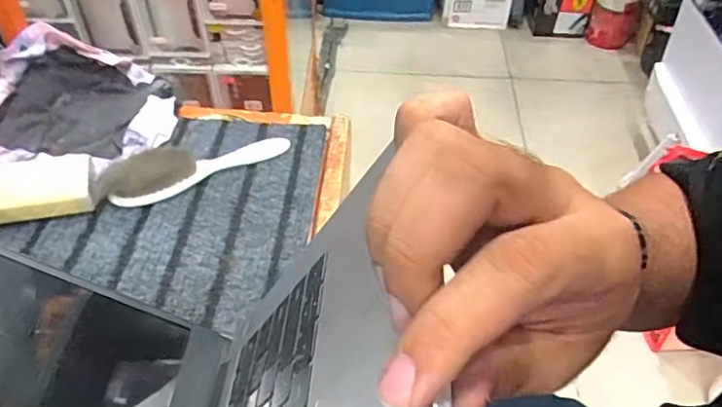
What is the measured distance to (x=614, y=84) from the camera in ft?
6.74

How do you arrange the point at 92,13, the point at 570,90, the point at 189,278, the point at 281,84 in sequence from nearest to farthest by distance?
1. the point at 189,278
2. the point at 92,13
3. the point at 281,84
4. the point at 570,90

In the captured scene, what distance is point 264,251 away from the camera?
1.412ft

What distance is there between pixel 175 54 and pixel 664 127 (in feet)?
4.19

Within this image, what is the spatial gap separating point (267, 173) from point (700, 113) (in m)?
1.46

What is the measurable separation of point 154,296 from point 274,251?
0.286 feet

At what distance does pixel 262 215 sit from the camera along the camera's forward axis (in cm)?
45.5

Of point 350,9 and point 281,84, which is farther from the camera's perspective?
point 350,9

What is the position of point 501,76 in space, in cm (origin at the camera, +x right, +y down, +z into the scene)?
(47.5, -42.9, 200.9)

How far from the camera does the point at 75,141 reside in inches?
19.36

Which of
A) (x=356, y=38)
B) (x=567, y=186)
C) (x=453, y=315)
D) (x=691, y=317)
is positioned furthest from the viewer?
(x=356, y=38)

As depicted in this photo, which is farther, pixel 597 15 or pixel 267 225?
pixel 597 15

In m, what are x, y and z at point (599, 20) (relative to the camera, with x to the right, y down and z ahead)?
(0.853, -0.652, 2.124)

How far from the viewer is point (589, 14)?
2.15 metres

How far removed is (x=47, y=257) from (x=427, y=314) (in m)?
0.36

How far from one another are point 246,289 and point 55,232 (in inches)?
6.11

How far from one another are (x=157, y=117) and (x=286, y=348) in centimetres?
32.6

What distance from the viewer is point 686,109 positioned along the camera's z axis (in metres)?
1.58

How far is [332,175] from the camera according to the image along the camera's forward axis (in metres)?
0.49

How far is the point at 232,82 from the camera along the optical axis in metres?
1.09

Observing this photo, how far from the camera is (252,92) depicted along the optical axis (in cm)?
110.3

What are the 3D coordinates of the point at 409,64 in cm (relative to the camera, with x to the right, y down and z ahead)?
(18.9, -54.3, 232.7)

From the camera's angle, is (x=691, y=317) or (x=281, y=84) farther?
(x=281, y=84)
